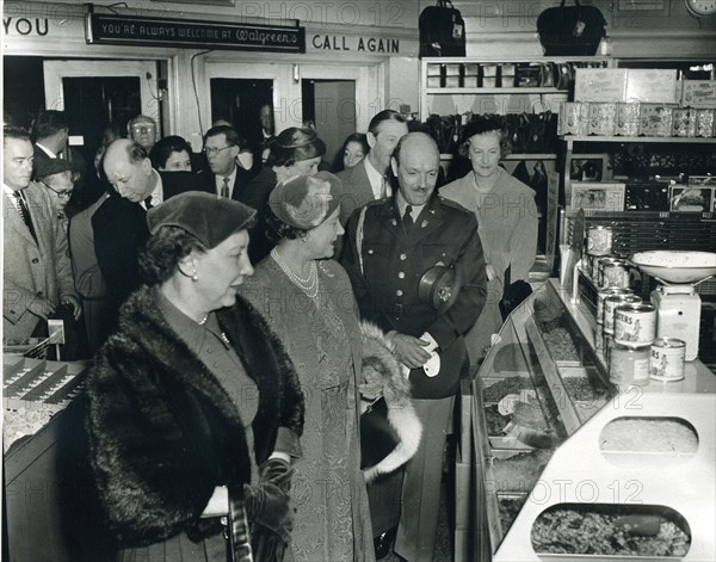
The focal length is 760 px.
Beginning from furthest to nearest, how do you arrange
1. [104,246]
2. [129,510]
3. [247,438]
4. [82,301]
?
[82,301], [104,246], [247,438], [129,510]

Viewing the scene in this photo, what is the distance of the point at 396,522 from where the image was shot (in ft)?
10.4

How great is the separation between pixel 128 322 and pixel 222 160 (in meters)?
3.45

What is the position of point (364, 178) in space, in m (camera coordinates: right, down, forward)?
(0.03, -0.53, 3.94)

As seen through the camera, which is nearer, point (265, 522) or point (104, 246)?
point (265, 522)

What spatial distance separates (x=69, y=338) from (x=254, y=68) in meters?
3.53

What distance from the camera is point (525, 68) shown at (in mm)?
5789

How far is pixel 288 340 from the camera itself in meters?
2.18

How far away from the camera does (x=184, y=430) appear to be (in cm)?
166

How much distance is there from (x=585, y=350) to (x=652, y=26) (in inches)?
228

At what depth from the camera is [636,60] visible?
6.48 meters

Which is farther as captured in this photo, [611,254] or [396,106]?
[396,106]

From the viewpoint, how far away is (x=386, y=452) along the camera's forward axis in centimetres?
271

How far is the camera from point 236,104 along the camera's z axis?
6.26 meters

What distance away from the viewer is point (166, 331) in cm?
171

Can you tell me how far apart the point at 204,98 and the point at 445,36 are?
1.97 metres

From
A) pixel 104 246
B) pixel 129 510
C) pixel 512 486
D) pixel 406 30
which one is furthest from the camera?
pixel 406 30

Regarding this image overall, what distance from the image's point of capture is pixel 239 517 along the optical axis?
1.73 m

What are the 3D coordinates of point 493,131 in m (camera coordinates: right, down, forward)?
(0.70, -0.77, 3.96)

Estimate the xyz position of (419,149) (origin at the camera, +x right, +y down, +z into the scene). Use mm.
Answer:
(235, -501, 2918)

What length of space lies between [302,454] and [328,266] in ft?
2.02

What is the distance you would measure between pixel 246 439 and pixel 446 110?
5.63 metres

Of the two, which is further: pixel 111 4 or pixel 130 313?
pixel 111 4
